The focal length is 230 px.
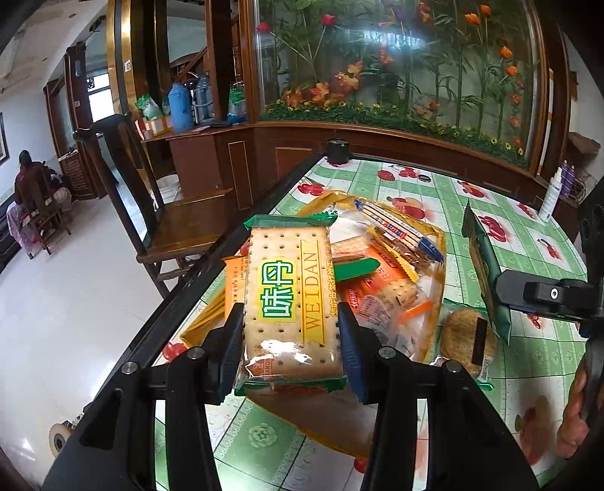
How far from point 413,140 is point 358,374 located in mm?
1274

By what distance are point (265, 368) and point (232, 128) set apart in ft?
4.638

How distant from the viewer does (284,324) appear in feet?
0.329

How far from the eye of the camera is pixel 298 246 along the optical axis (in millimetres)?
125

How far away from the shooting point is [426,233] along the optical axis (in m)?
0.288

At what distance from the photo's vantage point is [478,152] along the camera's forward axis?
2.920ft

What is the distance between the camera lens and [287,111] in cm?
119.1

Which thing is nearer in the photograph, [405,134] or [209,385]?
[209,385]

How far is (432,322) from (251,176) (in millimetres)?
1448

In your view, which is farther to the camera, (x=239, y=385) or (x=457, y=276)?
(x=457, y=276)

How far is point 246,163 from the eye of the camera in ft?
4.586

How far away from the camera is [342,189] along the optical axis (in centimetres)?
45.1

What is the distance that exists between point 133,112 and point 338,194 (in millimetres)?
1952

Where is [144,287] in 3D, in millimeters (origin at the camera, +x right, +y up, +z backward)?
(-936, -253, -1265)

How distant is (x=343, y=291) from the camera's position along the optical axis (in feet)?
0.649

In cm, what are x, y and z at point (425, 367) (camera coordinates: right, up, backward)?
(5.1, -4.5, -6.8)

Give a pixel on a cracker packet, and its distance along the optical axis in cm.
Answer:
[288, 298], 10.8 cm

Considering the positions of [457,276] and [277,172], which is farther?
[277,172]
